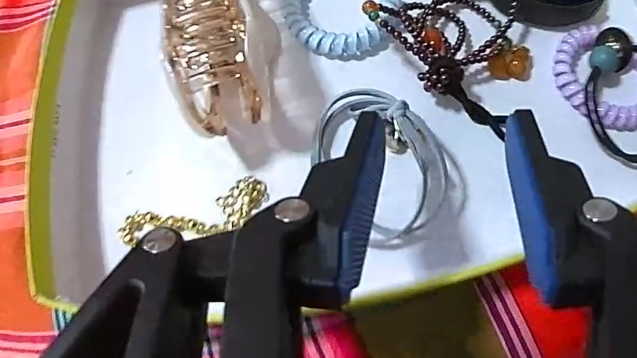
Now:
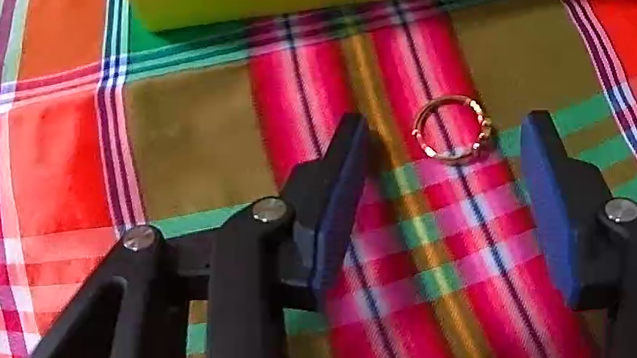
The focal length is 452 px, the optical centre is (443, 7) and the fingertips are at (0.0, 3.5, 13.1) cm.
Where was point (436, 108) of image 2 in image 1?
out of view
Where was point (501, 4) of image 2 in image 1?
[422, 321]
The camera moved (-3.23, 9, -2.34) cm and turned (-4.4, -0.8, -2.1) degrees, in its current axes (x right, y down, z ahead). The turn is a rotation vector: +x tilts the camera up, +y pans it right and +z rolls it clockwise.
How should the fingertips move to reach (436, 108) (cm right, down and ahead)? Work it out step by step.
Match in image 1: out of view, so can't triangulate
Estimated depth ≈ 13.4 cm
Right of the camera = (x − centre x) × depth ÷ focal length = (436 − 443) × 13.4 ÷ 452 = -0.2 cm
Down from the camera = (y − centre y) × depth ÷ focal length = (108 − 7) × 13.4 ÷ 452 = 3.0 cm
From the fingertips = (right, down, depth) − fingertips = (-0.2, 3.0, 13.4) − (0.0, 3.5, 13.1) = (-0.2, -0.5, 0.3) cm
Between the fingers? yes
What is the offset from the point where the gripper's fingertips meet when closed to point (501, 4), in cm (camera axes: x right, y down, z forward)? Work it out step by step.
Match in image 1: (422, 321)
Lens distortion: too large to triangulate
Estimated depth ≈ 15.6 cm
Right of the camera = (x − centre x) × depth ÷ focal length = (501 − 443) × 15.6 ÷ 452 = 2.0 cm
Down from the camera = (y − centre y) × depth ÷ focal length = (4 − 7) × 15.6 ÷ 452 = -0.1 cm
From the fingertips = (right, down, depth) − fingertips = (2.0, -0.1, 15.6) − (0.0, 3.5, 13.1) = (2.0, -3.6, 2.5) cm
Between the fingers? no
